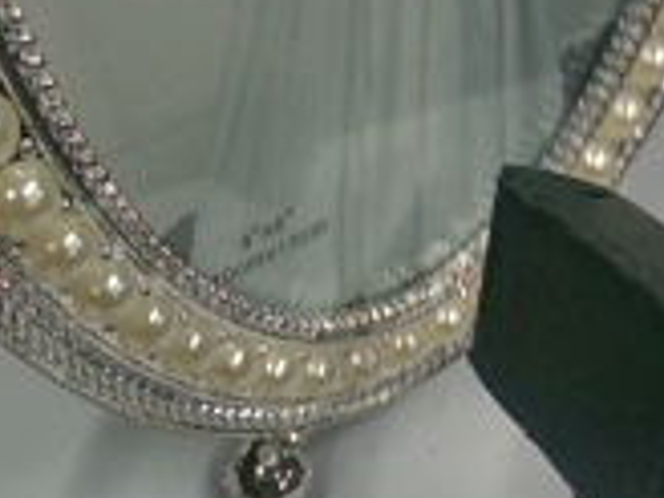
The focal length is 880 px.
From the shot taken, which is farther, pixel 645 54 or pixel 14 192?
pixel 645 54

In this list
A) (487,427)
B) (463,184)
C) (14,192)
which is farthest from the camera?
(487,427)

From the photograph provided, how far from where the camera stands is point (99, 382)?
8.4 centimetres

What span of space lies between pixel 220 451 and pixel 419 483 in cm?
3.0

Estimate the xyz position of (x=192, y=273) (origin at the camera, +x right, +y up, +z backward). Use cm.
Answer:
(-1.5, -0.3, -8.9)

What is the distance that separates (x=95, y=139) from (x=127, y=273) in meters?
0.01

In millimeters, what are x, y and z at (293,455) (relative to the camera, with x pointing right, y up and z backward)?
(-6, -31, -132)

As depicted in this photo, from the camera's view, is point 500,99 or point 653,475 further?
point 500,99

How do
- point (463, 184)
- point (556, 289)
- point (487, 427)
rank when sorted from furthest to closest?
point (487, 427) → point (463, 184) → point (556, 289)

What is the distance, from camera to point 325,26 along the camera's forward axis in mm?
97

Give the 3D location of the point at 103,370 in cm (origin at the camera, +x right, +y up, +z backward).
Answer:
(-2.3, -1.2, -8.4)

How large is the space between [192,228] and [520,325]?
0.04 metres

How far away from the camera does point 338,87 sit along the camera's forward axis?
100 millimetres

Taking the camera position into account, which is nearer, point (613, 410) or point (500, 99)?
point (613, 410)

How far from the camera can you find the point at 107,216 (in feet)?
0.26

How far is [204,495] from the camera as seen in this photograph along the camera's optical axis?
129 mm

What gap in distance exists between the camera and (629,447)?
0.08 m

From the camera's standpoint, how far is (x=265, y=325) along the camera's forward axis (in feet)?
0.32

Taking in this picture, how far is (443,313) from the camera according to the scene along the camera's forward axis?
0.381ft

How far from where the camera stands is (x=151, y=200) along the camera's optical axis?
87 mm

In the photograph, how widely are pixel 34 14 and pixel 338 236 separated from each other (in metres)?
0.04

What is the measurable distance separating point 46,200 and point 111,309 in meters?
0.01
